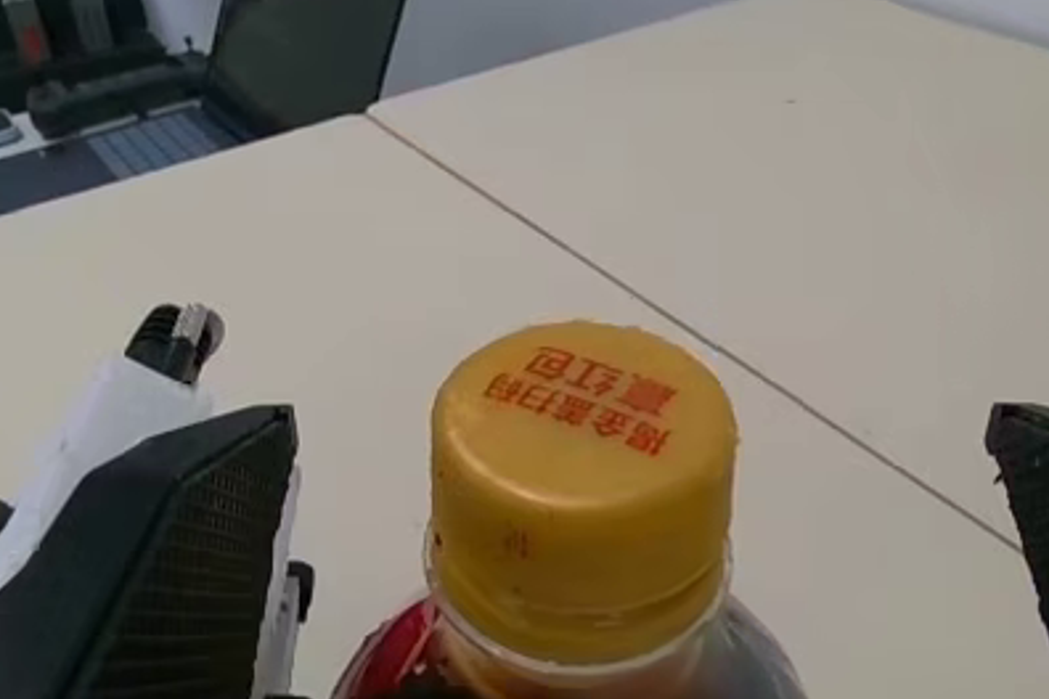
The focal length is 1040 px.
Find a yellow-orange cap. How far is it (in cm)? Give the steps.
Pixel: (581, 432)
Opposite edges: (578, 663), (586, 322)
Size in pixels = √((586 − 578)² + (663 − 322)²) = 341 px
True size ≈ 3.1 cm
Depth = focal length × true size / size in pixels = 1040 × 3.1 / 341 = 9.5 cm
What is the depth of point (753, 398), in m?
0.39
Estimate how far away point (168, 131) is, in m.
0.93
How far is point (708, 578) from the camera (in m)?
0.09
